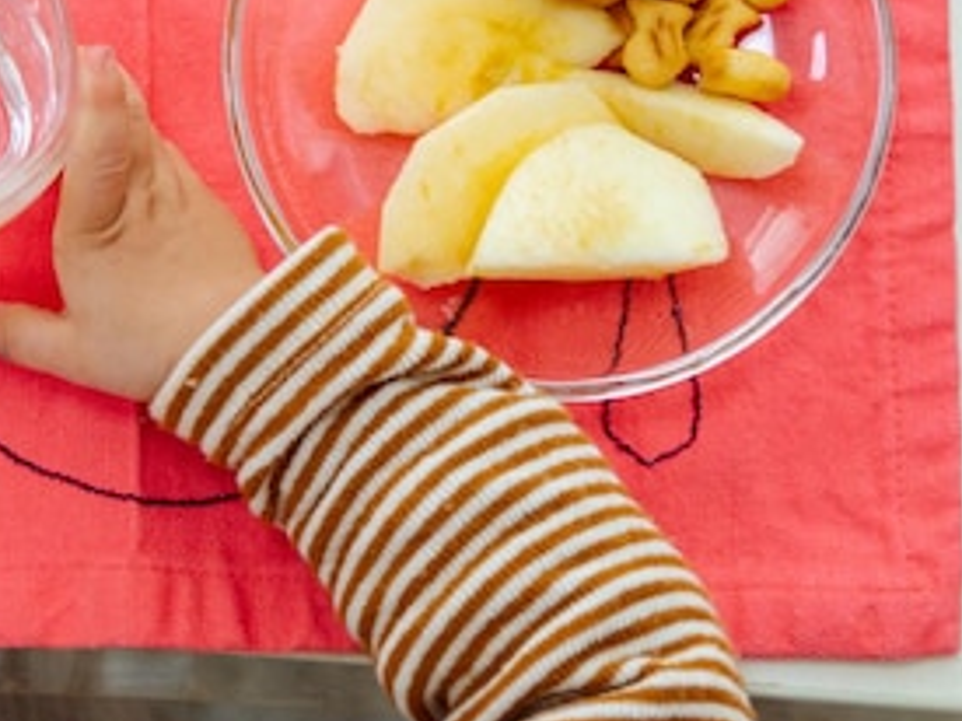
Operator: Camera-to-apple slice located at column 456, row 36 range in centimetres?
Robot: 72.3 cm
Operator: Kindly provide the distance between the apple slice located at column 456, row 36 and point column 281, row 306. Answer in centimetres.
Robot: 8.0 cm
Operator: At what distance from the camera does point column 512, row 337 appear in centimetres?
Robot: 72.8 cm
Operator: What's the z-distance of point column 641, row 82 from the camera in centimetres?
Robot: 71.9 cm
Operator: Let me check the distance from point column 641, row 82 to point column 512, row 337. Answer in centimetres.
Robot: 7.1 cm
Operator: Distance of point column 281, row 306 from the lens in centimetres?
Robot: 70.8 cm
